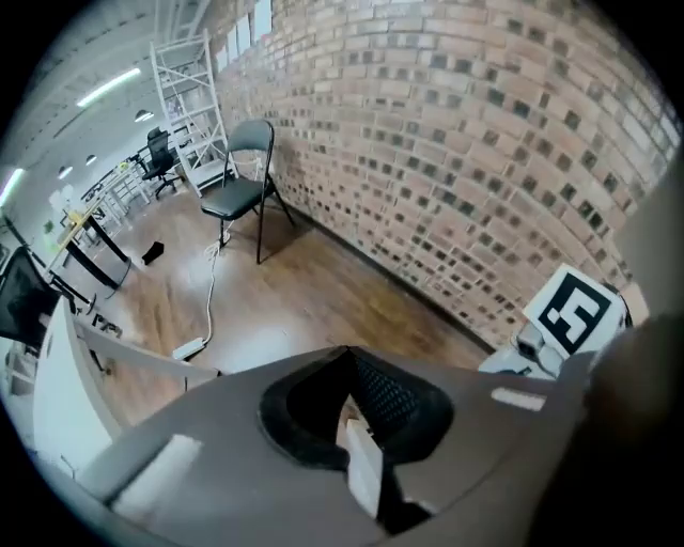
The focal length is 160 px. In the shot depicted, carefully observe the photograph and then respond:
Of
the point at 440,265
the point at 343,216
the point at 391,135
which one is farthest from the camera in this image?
the point at 343,216

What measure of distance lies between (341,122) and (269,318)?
3.472ft

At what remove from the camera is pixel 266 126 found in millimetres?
697

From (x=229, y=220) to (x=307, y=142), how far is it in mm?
625

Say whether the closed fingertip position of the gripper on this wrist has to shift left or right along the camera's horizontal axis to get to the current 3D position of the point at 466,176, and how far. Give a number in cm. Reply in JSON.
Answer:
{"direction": "right", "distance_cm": 39.5}

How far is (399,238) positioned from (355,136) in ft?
1.724

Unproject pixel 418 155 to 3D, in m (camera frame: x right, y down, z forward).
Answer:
(0.264, -0.411, 0.491)

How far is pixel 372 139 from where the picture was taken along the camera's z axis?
0.558 m

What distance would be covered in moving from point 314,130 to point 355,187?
1.265 ft

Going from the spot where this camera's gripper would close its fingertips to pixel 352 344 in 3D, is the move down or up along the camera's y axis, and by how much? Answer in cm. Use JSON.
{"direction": "down", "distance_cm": 34.2}

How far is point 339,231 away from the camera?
1100 mm

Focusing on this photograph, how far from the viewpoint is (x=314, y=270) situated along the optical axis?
1.049 m

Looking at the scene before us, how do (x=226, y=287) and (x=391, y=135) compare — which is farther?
(x=226, y=287)

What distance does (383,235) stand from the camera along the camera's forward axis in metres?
0.857

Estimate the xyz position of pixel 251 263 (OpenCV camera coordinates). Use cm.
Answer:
(-66.2, -3.5, 105.1)

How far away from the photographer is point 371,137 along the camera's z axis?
21.83 inches

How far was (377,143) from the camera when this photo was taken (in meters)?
0.559

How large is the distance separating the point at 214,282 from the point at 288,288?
0.555 m

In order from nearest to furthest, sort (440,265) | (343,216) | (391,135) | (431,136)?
(431,136) < (391,135) < (440,265) < (343,216)

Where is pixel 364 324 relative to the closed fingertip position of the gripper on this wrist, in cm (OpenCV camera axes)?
(9.8, 25.5, 75.2)

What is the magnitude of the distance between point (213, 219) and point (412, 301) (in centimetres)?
191.9

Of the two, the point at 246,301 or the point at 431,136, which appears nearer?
the point at 431,136

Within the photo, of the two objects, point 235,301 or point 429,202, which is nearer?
point 429,202

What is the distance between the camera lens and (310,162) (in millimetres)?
872

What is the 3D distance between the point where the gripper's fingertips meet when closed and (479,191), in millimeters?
621

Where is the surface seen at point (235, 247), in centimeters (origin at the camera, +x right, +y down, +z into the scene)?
(-86.6, -16.6, 113.1)

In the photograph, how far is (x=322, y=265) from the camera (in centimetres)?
107.7
